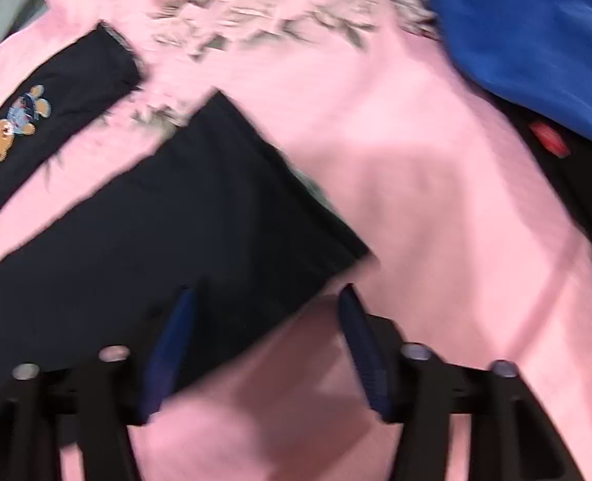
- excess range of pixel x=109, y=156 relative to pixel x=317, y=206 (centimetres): 5.6
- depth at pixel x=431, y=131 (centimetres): 16.3
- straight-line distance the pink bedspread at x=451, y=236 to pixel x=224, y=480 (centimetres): 15.0
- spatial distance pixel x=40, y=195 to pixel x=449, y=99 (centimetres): 29.4
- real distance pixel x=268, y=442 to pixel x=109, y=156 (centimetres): 19.5
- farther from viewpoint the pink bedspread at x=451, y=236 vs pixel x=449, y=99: pixel x=449, y=99
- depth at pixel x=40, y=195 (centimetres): 17.9
